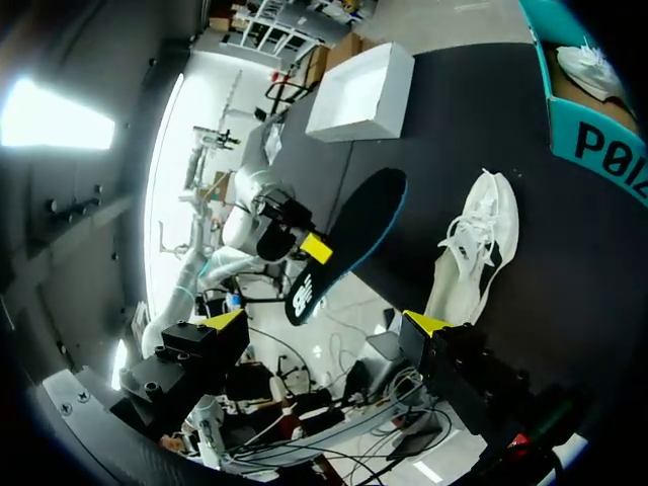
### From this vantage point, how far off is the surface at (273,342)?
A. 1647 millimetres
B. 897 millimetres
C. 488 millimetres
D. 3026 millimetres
D.

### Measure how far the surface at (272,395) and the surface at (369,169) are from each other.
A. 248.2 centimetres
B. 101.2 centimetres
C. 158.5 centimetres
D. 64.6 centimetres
A.

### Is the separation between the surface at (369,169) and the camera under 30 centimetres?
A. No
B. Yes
A.

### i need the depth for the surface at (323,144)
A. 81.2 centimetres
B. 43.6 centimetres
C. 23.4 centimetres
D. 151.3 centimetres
A.

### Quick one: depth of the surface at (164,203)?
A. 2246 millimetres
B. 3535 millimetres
B.

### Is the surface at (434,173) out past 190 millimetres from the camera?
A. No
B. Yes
B.

